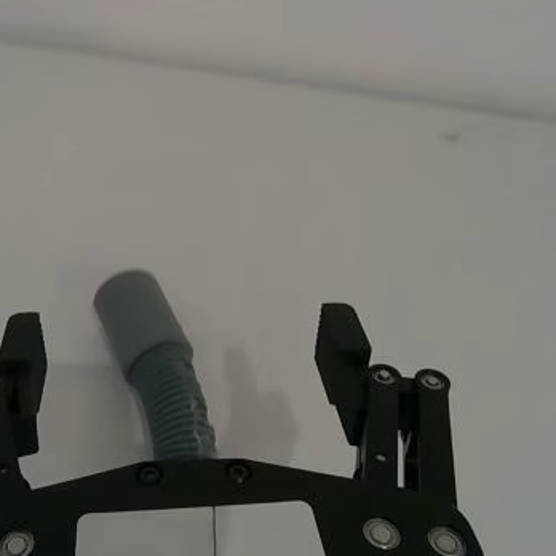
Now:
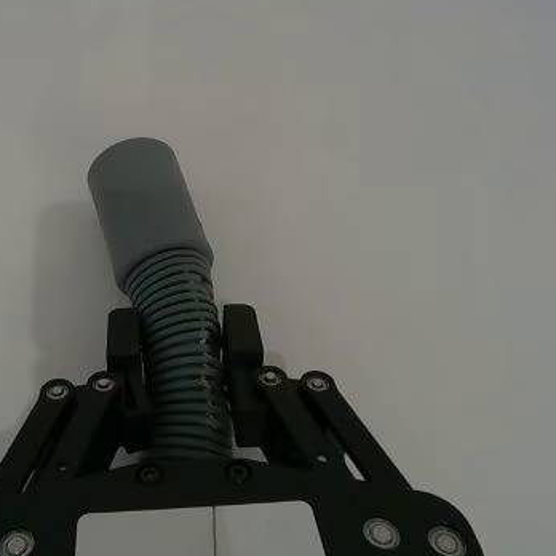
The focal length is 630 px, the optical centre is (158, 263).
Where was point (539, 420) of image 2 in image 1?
hidden
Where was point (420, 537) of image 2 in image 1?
on the gripper
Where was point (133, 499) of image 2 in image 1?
on the gripper
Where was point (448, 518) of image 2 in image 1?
on the gripper
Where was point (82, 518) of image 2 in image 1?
on the gripper
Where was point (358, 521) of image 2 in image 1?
on the gripper
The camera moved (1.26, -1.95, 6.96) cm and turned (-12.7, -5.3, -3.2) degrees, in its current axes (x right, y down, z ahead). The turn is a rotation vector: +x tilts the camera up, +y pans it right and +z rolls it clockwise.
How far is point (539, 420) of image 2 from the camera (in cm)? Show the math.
In image 1: hidden, so can't triangulate
Estimated depth ≈ 16.5 cm
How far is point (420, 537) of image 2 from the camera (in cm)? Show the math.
In image 1: it moves with the camera, so can't triangulate
Estimated depth ≈ 10.6 cm
